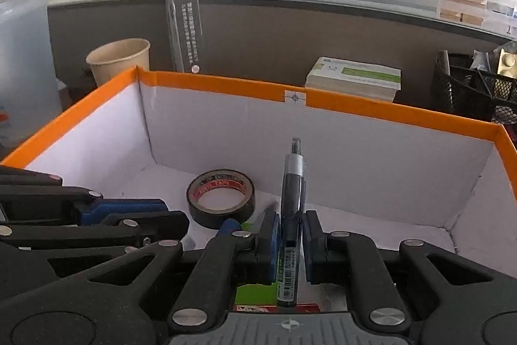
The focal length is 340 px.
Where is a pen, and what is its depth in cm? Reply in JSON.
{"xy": [292, 200], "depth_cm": 12.8}
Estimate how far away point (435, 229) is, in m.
0.249
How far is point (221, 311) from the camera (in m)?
0.059
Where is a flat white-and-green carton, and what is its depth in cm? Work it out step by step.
Position in the image: (354, 79)
Endpoints: (310, 70), (401, 86)
Size in pixels = √((401 − 310)² + (86 − 70)²) = 92 px
Actual size ≈ 9.4 cm
Distance from the camera = focal length × actual size / size in pixels = 340 × 9.4 / 92 = 34.7 cm
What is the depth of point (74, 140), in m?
0.206
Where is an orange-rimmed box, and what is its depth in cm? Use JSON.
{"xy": [394, 110], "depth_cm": 20.8}
